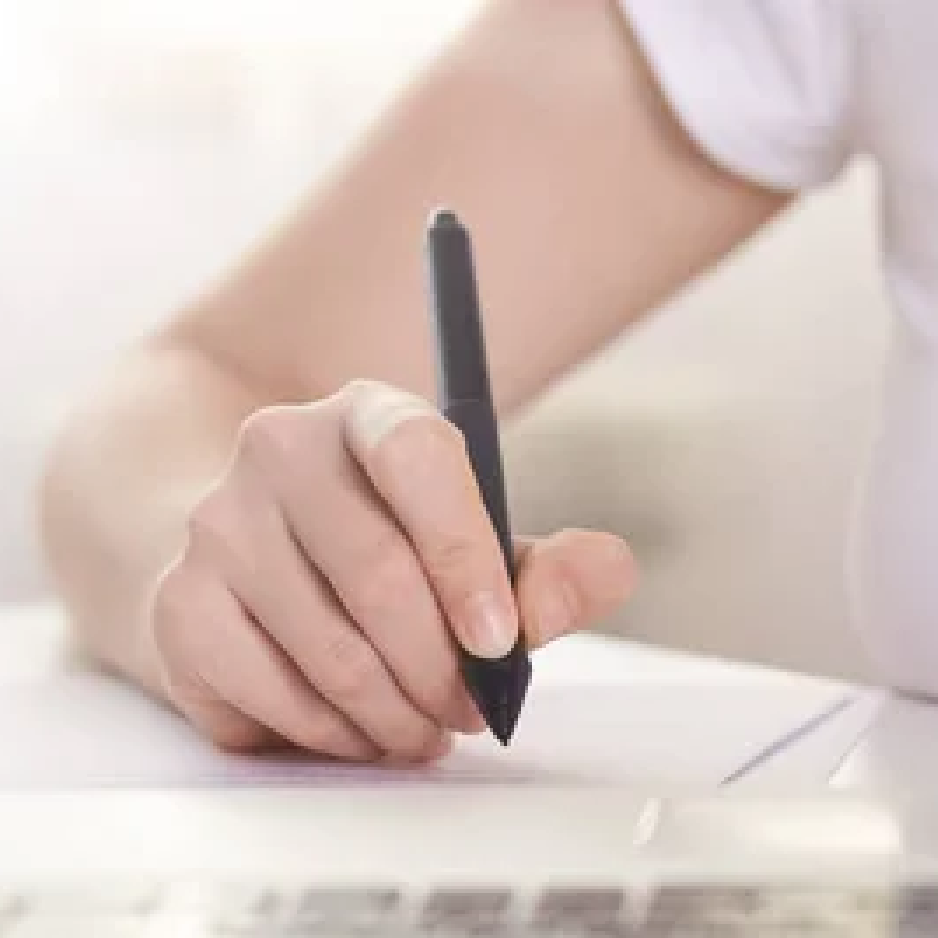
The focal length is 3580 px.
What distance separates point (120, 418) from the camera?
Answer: approximately 4.0 ft
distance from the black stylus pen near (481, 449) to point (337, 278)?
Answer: approximately 1.0 ft
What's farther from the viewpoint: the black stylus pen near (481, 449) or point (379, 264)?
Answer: point (379, 264)
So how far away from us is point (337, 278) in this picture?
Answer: approximately 4.1 ft
